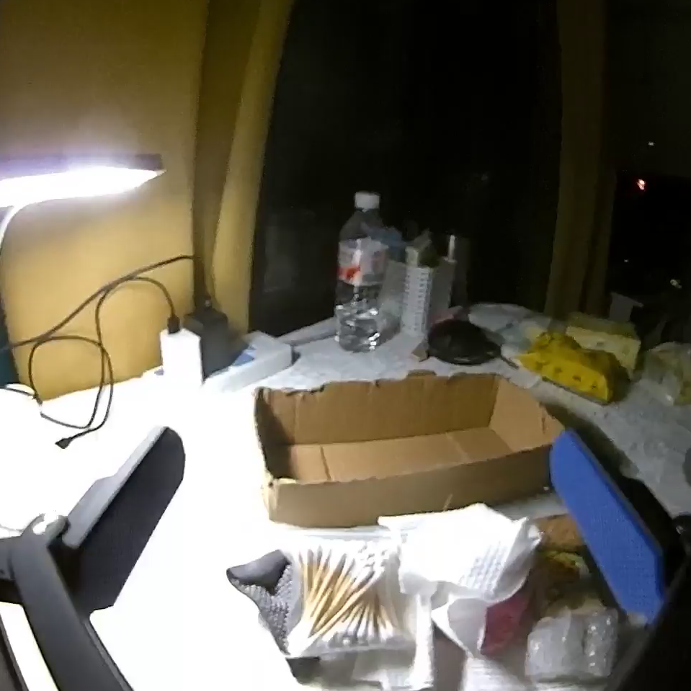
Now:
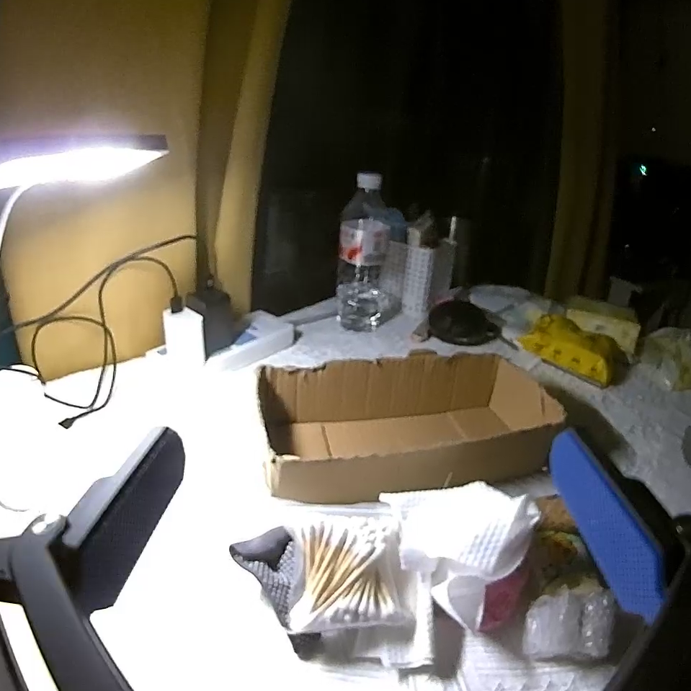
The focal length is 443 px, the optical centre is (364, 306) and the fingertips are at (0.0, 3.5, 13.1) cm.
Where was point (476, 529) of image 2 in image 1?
[477, 552]
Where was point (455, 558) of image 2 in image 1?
[455, 581]
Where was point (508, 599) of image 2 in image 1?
[510, 621]
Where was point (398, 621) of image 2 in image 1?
[398, 645]
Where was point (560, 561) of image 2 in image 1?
[562, 582]
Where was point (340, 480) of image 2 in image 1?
[338, 504]
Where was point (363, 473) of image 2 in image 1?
[362, 496]
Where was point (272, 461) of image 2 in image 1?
[270, 484]
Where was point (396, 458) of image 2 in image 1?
[395, 481]
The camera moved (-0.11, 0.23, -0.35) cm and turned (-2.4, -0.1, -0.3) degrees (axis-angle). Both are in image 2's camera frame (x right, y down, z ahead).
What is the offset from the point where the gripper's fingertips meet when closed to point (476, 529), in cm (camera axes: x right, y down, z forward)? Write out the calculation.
Same point in image 1: (477, 552)
Lens distortion: too large to triangulate
Estimated depth ≈ 23.5 cm
Right of the camera ≈ 6.7 cm
Down from the camera ≈ 13.4 cm
Offset = (right, down, depth) − fingertips = (6.7, 13.4, 23.5) − (0.0, 3.5, 13.1) = (6.7, 9.9, 10.4) cm
If I closed now, would that point be between the fingertips? no
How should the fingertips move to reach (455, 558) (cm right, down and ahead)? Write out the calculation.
Same point in image 1: (455, 581)
Lens distortion: too large to triangulate
Estimated depth ≈ 22.8 cm
Right of the camera ≈ 5.4 cm
Down from the camera ≈ 14.9 cm
Offset = (right, down, depth) − fingertips = (5.4, 14.9, 22.8) − (0.0, 3.5, 13.1) = (5.4, 11.4, 9.7) cm
If I closed now, would that point be between the fingertips? no
